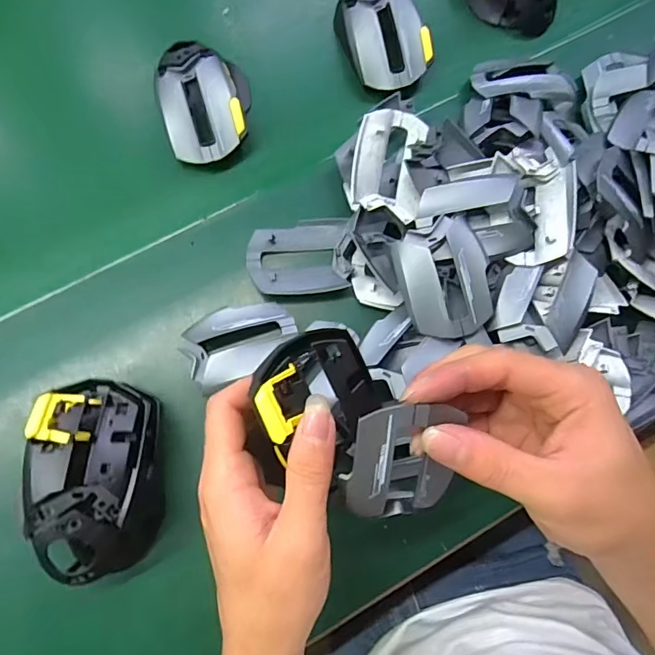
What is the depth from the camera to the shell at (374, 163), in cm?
34.2
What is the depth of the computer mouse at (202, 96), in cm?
39.5
